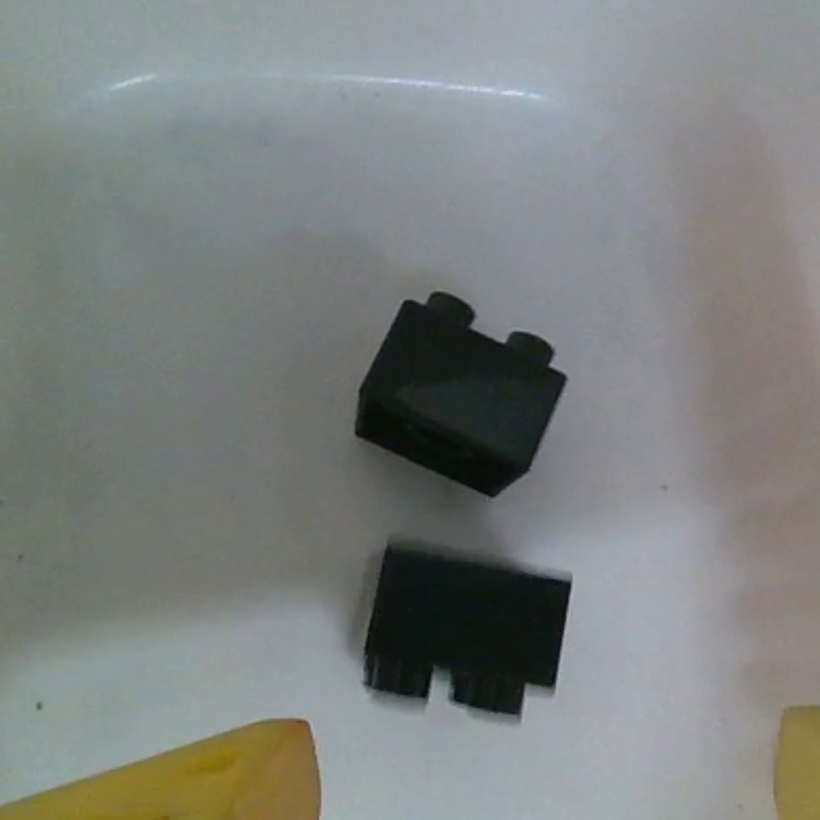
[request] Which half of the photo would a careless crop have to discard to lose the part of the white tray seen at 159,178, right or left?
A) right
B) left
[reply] B
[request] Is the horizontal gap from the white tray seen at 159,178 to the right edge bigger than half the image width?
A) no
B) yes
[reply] B
